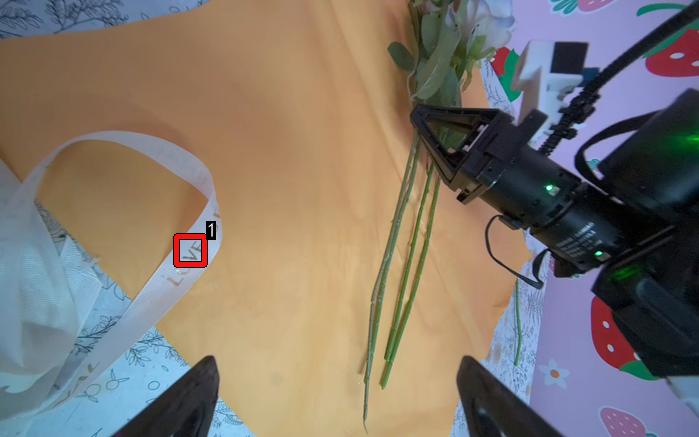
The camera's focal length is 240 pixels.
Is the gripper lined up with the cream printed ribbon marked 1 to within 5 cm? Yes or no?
No
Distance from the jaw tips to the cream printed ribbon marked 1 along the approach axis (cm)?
9.1 cm
